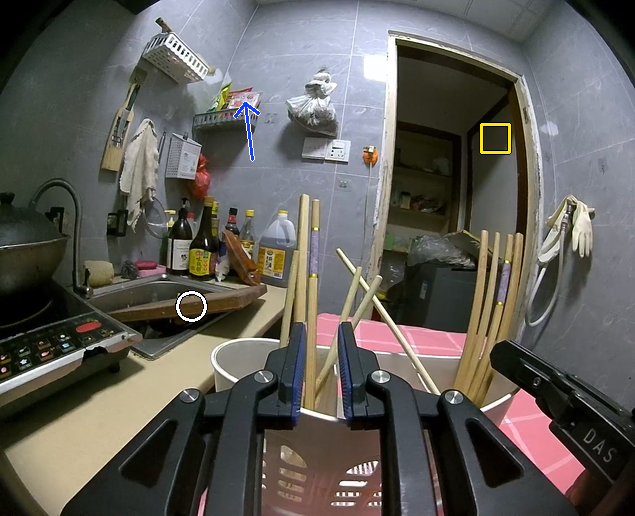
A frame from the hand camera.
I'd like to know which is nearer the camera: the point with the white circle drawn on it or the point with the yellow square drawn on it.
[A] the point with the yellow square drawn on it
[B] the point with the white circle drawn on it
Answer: [B]
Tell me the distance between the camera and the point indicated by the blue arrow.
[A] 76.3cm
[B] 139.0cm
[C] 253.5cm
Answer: [A]
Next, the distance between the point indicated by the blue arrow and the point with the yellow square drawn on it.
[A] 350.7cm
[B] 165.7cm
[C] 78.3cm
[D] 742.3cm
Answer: [B]
